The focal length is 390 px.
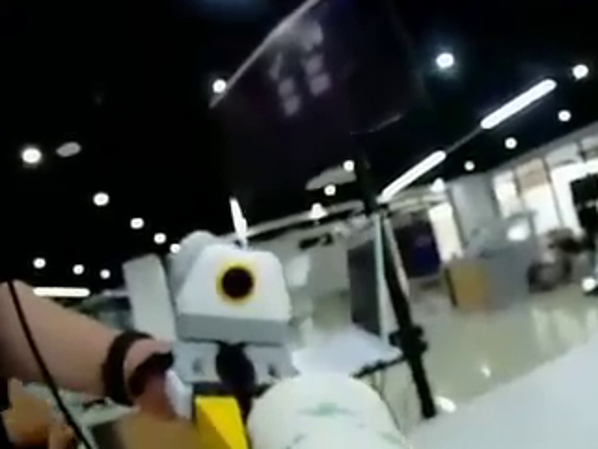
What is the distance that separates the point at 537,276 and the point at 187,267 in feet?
16.739

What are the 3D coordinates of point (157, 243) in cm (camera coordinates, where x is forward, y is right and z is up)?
(605.9, -226.2, -20.7)

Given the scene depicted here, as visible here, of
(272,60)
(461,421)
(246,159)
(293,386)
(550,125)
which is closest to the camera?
(293,386)

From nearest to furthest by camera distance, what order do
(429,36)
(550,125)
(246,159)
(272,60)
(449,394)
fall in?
(272,60) → (246,159) → (449,394) → (429,36) → (550,125)

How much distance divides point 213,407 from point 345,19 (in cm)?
68.6

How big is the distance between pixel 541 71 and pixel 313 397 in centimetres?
472.3

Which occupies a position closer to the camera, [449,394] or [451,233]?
[449,394]

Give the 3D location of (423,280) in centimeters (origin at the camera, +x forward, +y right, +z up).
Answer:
(505.3, 165.8, -72.4)

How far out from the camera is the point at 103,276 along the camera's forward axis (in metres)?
5.786

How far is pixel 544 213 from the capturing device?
4441 millimetres

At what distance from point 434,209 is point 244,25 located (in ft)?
11.769

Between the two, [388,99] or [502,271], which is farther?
[502,271]

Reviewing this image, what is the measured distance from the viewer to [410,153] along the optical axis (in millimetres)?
5316

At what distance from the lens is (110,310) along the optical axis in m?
5.630

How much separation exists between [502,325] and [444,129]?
273.0 centimetres

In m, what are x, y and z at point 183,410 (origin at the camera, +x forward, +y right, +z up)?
(0.195, -0.068, -0.098)

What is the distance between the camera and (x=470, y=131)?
16.164 feet

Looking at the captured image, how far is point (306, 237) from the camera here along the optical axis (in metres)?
5.661

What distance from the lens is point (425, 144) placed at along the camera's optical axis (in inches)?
206.09

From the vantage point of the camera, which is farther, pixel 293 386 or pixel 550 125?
pixel 550 125

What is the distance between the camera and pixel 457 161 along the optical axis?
5069 millimetres

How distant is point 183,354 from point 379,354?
50.8 cm

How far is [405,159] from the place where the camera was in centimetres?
534.6
